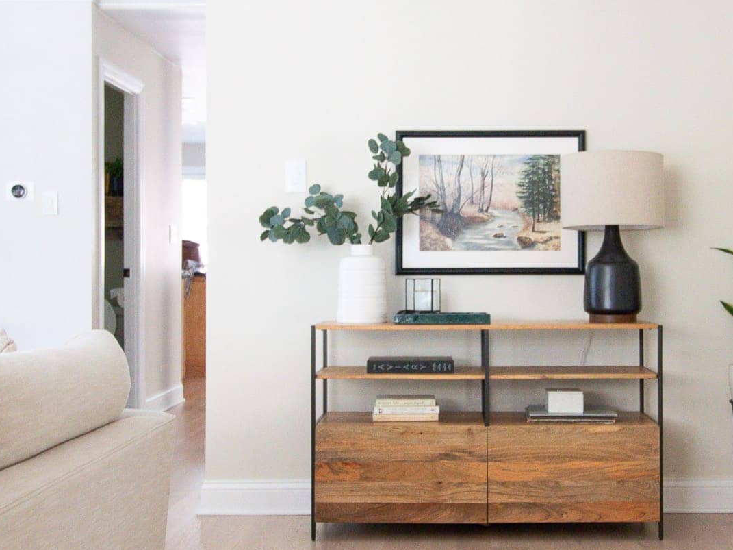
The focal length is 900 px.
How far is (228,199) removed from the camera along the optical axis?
3679 millimetres

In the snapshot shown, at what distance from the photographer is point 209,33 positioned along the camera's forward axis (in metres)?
3.66

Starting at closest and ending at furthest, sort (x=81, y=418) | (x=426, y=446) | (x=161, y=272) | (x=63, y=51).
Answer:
(x=81, y=418)
(x=426, y=446)
(x=63, y=51)
(x=161, y=272)

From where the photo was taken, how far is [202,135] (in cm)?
1129

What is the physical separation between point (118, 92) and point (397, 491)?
457cm

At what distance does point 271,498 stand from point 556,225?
5.21 ft

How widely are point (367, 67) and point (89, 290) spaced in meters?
2.27

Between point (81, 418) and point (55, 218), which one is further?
point (55, 218)

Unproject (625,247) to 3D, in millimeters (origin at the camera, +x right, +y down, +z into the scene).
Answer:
(1048, -111, 3522)

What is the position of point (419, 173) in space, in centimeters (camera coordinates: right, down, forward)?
(22, -41, 360)

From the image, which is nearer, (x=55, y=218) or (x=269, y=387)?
(x=269, y=387)

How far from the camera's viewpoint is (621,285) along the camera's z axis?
3.25 m

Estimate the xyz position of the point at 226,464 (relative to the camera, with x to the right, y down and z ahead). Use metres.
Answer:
(-0.55, 0.76, 3.69)

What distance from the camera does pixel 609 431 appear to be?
3166mm

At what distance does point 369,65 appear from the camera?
3.64m

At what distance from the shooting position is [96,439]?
1856 millimetres

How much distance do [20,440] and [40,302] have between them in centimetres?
365

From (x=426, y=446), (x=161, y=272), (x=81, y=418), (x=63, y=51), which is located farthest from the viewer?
(x=161, y=272)

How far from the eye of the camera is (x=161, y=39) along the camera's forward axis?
19.6 ft

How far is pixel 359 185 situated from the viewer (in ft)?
11.9

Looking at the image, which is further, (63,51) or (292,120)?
(63,51)

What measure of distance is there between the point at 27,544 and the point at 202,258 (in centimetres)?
974

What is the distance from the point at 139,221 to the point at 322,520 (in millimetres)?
3322
